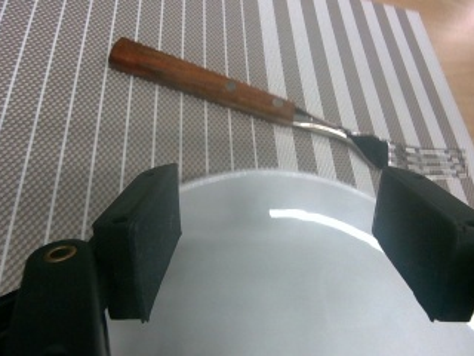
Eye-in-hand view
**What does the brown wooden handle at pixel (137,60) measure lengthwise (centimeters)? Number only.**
10.2

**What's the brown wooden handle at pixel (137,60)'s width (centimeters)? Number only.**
1.4

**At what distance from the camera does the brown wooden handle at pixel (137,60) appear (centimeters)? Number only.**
16.5

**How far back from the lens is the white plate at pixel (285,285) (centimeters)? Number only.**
14.2

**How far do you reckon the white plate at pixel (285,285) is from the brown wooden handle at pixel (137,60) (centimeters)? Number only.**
13.3

